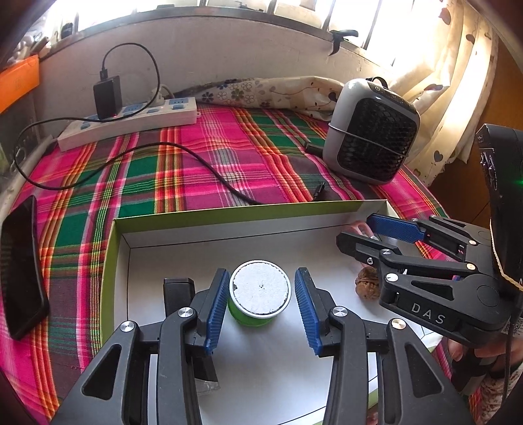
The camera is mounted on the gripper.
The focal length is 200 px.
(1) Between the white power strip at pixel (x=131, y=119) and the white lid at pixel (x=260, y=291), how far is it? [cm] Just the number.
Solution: 29.9
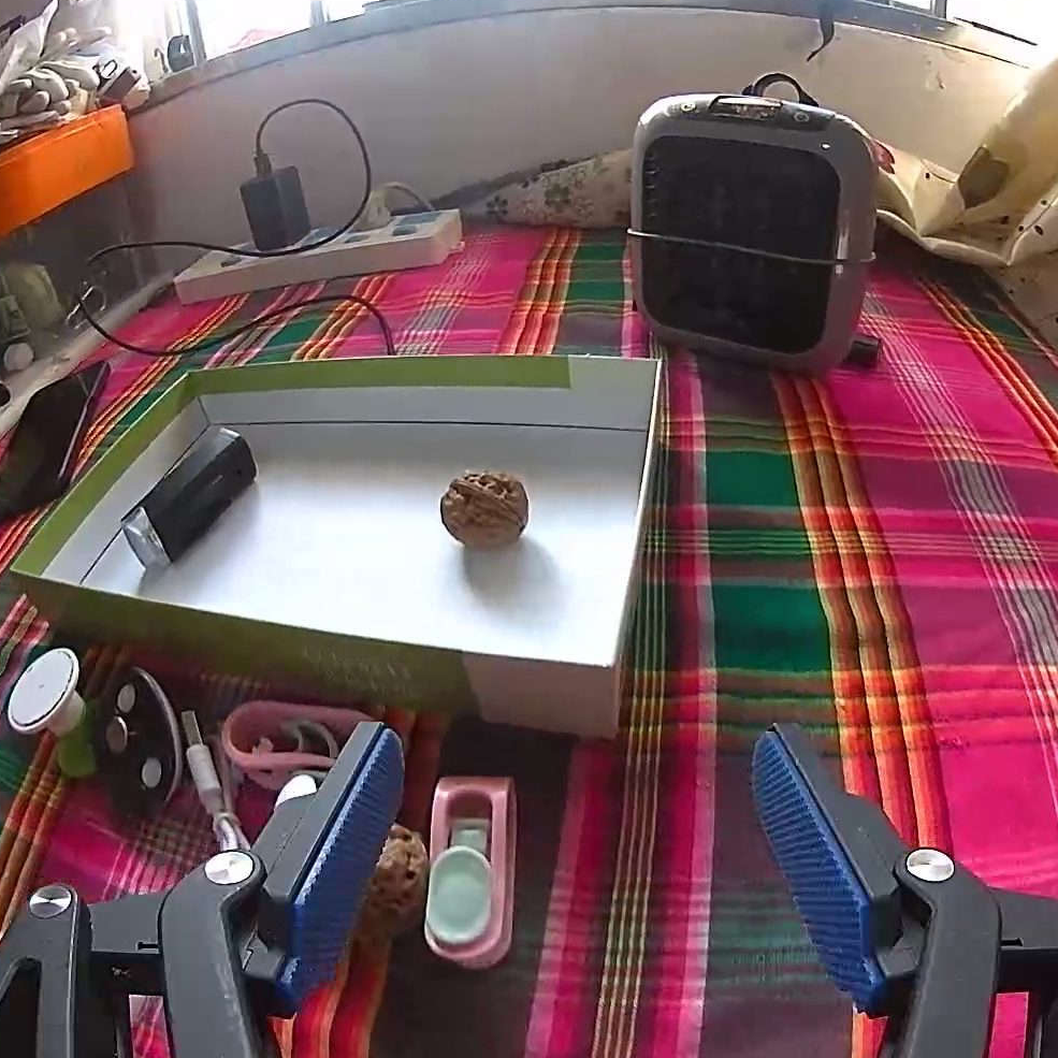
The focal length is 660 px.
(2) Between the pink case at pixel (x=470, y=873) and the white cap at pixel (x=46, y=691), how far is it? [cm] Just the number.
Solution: 15.1
